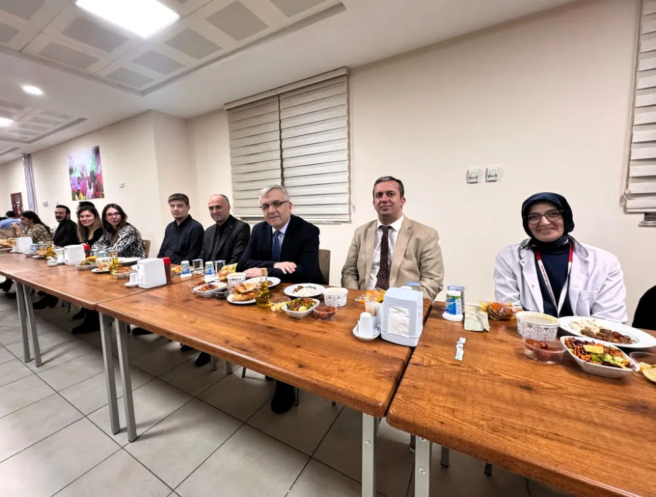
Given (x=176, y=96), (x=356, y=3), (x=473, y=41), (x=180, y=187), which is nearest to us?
(x=356, y=3)

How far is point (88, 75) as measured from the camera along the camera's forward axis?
2.91m

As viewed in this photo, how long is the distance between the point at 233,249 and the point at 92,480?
66.5 inches

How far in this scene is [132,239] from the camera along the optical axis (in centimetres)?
269

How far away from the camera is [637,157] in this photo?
1.84 meters

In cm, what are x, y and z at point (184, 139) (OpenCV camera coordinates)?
(-230, -175, 421)

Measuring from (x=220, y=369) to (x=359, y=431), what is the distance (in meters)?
1.16

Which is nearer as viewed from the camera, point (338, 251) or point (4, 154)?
point (338, 251)

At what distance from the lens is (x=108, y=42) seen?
7.70ft

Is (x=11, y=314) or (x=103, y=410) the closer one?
(x=103, y=410)

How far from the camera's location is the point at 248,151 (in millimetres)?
3611

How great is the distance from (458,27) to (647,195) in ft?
6.22

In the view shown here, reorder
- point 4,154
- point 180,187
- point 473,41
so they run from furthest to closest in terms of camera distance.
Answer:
point 4,154 → point 180,187 → point 473,41

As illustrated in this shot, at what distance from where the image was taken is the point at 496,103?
2.22m

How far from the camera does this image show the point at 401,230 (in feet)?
5.98

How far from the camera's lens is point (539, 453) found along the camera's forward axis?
0.48m

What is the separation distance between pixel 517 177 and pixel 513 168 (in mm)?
84

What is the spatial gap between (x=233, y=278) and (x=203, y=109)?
347 centimetres

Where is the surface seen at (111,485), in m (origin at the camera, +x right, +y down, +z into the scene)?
(-0.96, 1.05, 1.17)

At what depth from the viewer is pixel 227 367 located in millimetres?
1985

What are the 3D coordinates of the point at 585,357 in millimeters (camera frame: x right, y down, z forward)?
(702, 297, 717)

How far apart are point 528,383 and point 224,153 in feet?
13.8

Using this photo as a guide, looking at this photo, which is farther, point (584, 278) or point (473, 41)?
point (473, 41)
